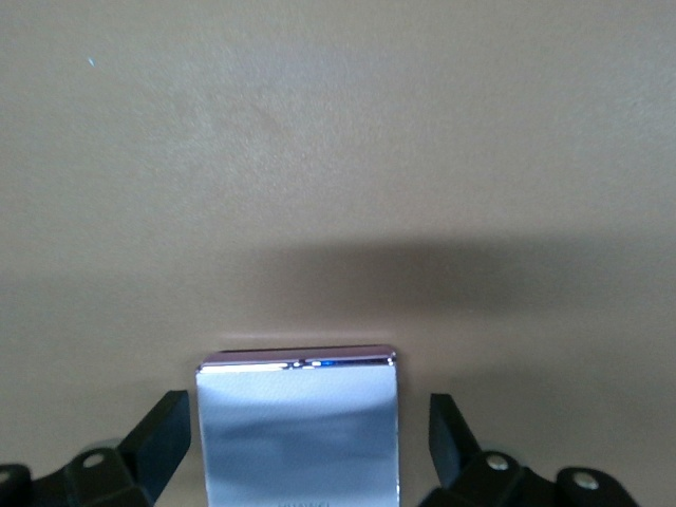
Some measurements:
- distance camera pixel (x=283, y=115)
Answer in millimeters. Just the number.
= 154
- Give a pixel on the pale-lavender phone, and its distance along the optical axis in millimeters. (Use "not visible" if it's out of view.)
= (x=298, y=424), 154 mm
